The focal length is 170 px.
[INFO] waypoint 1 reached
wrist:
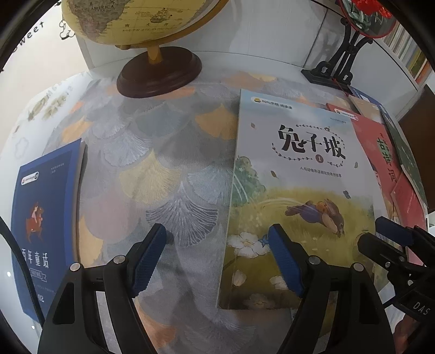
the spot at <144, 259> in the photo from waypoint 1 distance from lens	7.5 centimetres
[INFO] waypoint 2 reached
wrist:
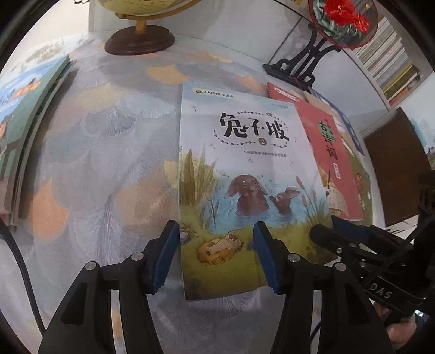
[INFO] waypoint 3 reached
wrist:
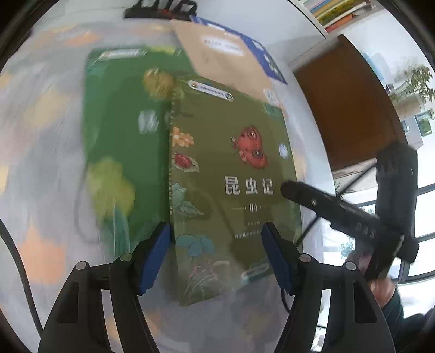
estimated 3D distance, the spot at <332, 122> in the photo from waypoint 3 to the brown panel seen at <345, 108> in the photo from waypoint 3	6.2 centimetres
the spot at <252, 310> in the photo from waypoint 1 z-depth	9.9 centimetres
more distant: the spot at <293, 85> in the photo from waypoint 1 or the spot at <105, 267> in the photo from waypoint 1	The spot at <293, 85> in the photo from waypoint 1
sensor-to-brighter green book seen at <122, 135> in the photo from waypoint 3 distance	11.9 centimetres
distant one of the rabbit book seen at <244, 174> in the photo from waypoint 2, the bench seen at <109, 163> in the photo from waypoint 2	The rabbit book
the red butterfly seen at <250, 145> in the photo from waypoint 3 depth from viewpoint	17.7 centimetres
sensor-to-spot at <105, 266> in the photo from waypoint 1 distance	6.2 centimetres
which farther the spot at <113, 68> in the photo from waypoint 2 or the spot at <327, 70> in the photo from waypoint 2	The spot at <327, 70> in the photo from waypoint 2
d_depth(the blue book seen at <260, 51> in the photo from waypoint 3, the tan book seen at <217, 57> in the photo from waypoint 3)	10.4 centimetres
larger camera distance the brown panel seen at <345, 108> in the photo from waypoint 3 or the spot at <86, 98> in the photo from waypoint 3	The brown panel seen at <345, 108> in the photo from waypoint 3
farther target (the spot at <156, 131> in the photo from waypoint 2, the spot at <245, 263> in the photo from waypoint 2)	The spot at <156, 131> in the photo from waypoint 2
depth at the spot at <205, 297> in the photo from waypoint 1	10.2 centimetres
